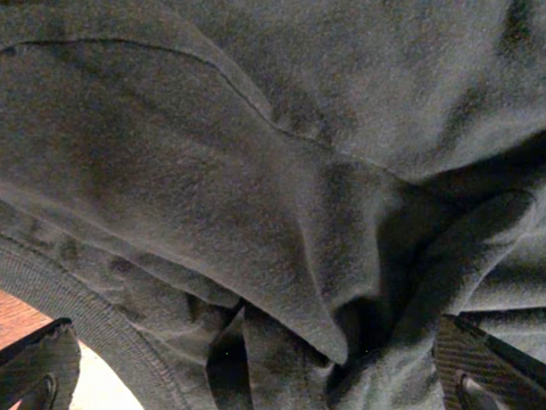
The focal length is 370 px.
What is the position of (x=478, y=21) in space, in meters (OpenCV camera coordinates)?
(0.064, -0.057, 0.116)

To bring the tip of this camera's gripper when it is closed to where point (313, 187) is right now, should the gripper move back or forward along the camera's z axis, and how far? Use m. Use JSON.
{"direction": "forward", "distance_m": 0.033}

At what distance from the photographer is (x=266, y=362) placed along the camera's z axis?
0.12 meters

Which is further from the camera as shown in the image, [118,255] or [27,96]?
[118,255]

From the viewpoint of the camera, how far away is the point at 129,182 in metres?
0.10

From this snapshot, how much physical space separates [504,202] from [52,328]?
0.15 metres

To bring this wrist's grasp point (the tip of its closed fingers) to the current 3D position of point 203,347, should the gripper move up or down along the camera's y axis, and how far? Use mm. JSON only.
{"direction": "down", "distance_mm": 26}

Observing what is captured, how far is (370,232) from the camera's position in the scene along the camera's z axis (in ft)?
0.44

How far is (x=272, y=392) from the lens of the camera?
0.406ft

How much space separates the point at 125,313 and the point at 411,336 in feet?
0.36

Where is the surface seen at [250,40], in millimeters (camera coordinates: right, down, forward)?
(-7, -50, 113)

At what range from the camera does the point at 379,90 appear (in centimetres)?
12.1

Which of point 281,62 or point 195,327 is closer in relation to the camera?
point 281,62

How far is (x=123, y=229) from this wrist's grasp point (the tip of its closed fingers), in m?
0.05

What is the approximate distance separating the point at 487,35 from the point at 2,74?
0.15m

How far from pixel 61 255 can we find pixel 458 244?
0.15 metres

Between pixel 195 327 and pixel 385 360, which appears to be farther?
pixel 195 327

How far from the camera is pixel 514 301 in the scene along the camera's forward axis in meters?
0.16

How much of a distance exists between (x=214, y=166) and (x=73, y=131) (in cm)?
4.2

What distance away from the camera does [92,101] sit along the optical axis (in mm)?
103

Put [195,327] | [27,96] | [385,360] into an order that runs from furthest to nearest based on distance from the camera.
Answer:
[195,327] → [385,360] → [27,96]

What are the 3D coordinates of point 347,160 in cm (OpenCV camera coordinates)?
(2.6, -1.6, 13.1)

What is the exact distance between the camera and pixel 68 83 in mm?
102

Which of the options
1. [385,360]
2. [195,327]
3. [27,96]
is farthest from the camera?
[195,327]

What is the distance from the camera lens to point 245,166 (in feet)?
0.36

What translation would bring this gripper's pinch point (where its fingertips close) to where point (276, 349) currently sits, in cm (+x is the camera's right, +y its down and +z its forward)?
(0.6, 1.5, 2.9)

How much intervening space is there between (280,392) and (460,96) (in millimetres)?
116
